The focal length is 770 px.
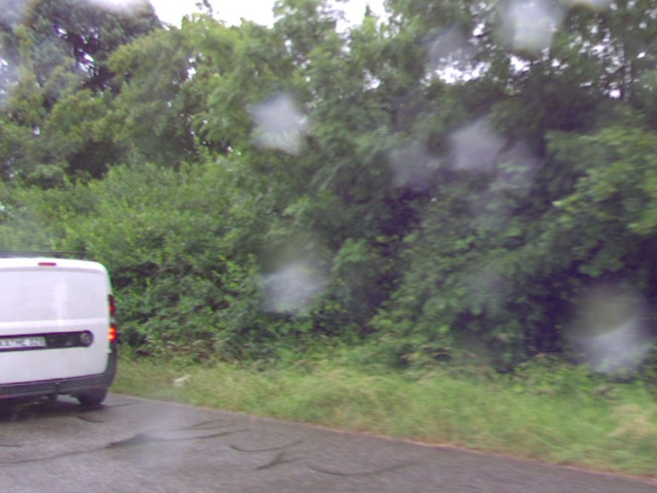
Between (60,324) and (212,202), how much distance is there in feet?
11.1

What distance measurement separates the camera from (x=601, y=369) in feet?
28.0

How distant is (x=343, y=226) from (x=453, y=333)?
2.76 metres

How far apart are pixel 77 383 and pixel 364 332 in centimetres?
357

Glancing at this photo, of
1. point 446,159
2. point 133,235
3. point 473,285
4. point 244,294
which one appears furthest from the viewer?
point 133,235

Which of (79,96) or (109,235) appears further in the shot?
(79,96)

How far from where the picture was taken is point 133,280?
13.3 m

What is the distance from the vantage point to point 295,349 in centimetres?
992

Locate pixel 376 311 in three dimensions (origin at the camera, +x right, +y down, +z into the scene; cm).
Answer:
(61, 78, 962)

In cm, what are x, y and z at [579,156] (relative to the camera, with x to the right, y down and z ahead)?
(277, -98, 824)

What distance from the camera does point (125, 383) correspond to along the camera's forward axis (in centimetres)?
1138

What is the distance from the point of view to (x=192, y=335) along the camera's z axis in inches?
472

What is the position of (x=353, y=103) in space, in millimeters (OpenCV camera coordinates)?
(348, -1745, 9913)

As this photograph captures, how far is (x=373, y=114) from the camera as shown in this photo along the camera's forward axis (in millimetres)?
9931

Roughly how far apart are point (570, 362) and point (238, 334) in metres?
4.51

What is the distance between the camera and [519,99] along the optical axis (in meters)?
8.92

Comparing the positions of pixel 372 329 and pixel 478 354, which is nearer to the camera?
pixel 478 354

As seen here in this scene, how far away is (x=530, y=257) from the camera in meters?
8.42

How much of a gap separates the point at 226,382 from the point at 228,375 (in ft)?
0.91

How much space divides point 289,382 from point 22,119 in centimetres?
2075

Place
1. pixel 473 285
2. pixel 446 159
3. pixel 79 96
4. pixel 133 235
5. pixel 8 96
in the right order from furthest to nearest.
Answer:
pixel 8 96 → pixel 79 96 → pixel 133 235 → pixel 446 159 → pixel 473 285

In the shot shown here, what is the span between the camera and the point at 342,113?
377 inches

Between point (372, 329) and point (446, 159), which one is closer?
point (372, 329)
